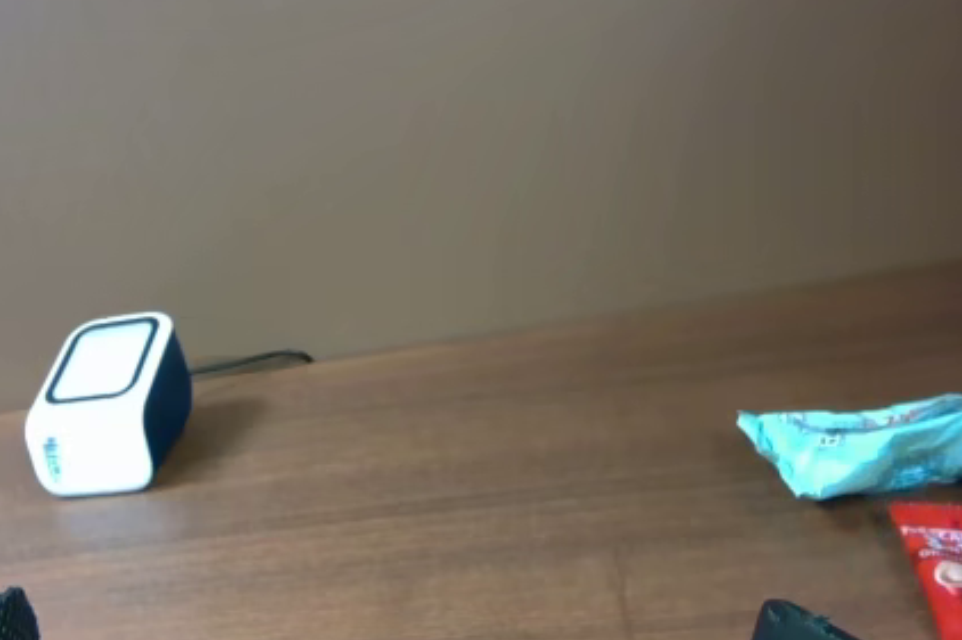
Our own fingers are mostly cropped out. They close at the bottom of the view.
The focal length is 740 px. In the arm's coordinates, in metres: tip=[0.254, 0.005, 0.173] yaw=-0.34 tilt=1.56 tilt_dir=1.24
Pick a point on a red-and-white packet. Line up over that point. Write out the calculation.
Red-and-white packet: pixel (938, 527)
Going straight down, the gripper lands: below the image
Gap right in the image ≈ 0.215 m
Gap up in the image ≈ 0.197 m
Image right, in the arm's axes = (cos(yaw), sin(yaw)) = (cos(-0.34), sin(-0.34)) = (0.943, -0.333)
Image up, in the arm's axes = (-sin(yaw), cos(yaw)) = (0.333, 0.943)
Move = gap right * image right + gap up * image up = 0.215 * (0.943, -0.333) + 0.197 * (0.333, 0.943) = (0.268, 0.114) m
Target = tip + move = (0.254, 0.005) + (0.268, 0.114) = (0.522, 0.119) m
Distance to move = sqrt(0.268^2 + 0.114^2) = 0.291 m
Already lined up (within 0.02 m)? 0.291 >= 0.02, so no
